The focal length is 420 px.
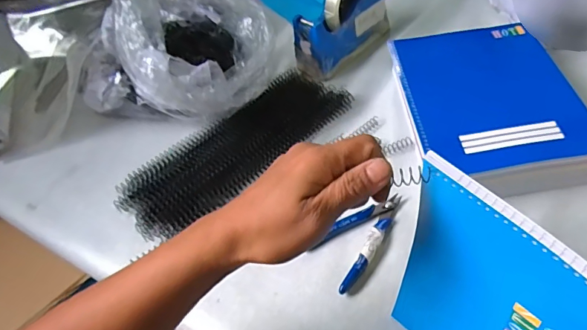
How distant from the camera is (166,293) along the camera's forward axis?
0.898 feet

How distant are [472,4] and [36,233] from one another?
700 mm

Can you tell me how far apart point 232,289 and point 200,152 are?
0.643 ft

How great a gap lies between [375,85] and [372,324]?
0.330 m

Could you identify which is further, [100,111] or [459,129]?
[100,111]

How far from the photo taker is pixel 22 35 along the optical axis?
2.533 feet

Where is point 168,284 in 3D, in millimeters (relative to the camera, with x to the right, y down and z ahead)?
(-72, 72, 271)

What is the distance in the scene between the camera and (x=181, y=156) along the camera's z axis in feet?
1.877

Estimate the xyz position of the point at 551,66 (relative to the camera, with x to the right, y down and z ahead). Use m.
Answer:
(0.326, -0.125, 0.481)

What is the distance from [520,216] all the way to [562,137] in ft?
0.862

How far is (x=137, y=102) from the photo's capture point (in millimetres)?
575

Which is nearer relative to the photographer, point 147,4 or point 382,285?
point 382,285

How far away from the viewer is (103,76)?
593 millimetres

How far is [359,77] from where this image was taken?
0.595 metres

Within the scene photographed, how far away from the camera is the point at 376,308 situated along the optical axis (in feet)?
1.291

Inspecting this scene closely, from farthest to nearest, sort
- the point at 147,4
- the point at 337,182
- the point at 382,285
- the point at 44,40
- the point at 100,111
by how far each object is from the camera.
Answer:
1. the point at 44,40
2. the point at 100,111
3. the point at 147,4
4. the point at 382,285
5. the point at 337,182

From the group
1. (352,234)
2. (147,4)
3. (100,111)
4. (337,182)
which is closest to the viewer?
(337,182)

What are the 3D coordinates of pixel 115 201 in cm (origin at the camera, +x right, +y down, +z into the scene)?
(-19.5, 4.1, 52.3)

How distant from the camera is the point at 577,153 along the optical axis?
397 mm

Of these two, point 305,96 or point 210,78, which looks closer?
point 210,78

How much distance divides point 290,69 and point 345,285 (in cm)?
34.5

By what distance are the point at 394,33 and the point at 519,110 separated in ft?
0.919

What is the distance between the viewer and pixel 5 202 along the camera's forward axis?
0.583m
